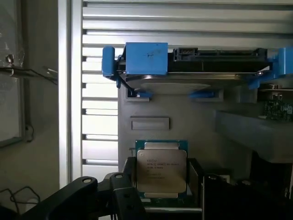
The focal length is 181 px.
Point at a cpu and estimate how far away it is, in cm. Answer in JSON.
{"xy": [161, 167], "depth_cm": 13.7}
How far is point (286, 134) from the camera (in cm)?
12.7
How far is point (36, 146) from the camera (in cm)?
113.1
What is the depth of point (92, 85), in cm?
27.6
